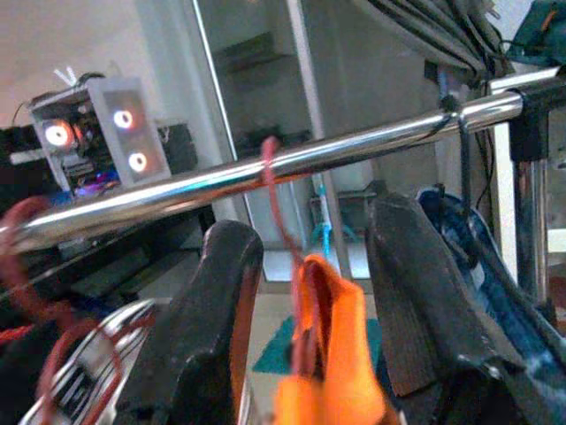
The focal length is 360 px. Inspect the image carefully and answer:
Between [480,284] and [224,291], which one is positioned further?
[480,284]

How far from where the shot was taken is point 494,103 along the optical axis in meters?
0.259

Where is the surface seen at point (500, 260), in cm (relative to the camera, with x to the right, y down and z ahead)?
(19.5, 4.3, 31.9)

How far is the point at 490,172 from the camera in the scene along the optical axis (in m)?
0.912

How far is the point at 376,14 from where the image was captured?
0.965 m

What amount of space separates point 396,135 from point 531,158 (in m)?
0.119

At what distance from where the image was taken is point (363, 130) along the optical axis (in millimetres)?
249

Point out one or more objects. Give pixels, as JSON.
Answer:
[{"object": "red hanger", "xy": [270, 168]}]

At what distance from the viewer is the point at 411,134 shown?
0.252 metres

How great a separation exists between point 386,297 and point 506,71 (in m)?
1.067

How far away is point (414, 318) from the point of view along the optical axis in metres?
0.065

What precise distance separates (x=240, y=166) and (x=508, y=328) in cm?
26.1

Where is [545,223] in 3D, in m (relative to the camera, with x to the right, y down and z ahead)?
(0.215, 0.008, 0.291)

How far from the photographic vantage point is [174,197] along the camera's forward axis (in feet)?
0.744

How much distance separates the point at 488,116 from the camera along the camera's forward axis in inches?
10.33

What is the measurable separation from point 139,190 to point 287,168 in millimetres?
95

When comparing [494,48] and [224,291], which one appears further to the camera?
[494,48]

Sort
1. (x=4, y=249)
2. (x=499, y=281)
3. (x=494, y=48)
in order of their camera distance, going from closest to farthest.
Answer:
(x=4, y=249) < (x=499, y=281) < (x=494, y=48)
